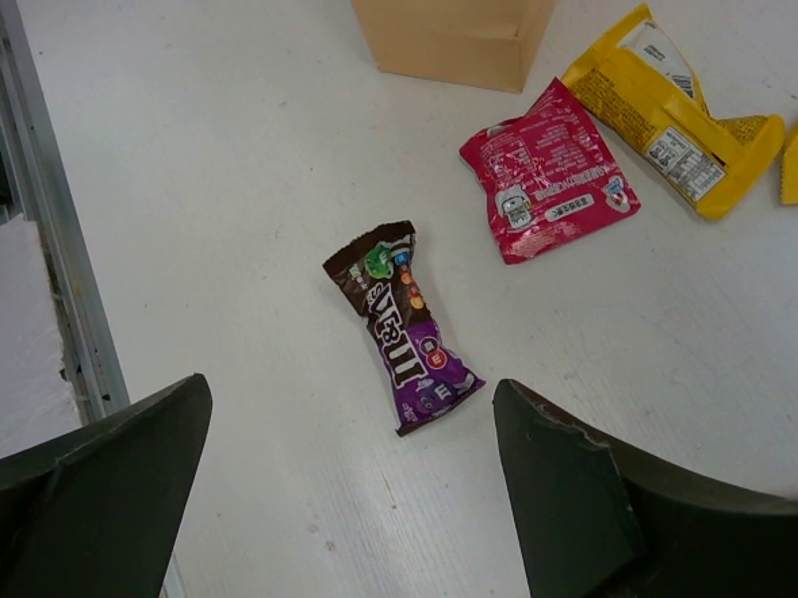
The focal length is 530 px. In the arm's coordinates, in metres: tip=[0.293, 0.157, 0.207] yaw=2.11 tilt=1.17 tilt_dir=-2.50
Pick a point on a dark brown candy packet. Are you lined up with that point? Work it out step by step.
Dark brown candy packet: pixel (407, 345)
Where the gripper would land if lowered vertically: (440, 441)
Gap right in the image ≈ -0.013 m
Gap up in the image ≈ 0.053 m
Image right, in the arm's axes = (cos(yaw), sin(yaw)) = (cos(2.11), sin(2.11)) = (-0.513, 0.858)
Image up, in the arm's axes = (-sin(yaw), cos(yaw)) = (-0.858, -0.513)
Move = gap right × image right + gap up × image up = -0.013 × (-0.513, 0.858) + 0.053 × (-0.858, -0.513) = (-0.039, -0.038) m
Goal = tip + move = (0.293, 0.157) + (-0.039, -0.038) = (0.254, 0.119) m
Distance to move = √((-0.039)² + (-0.038)²) = 0.054 m
Lined up (within 0.02 m)? 0.054 ≥ 0.02, so no
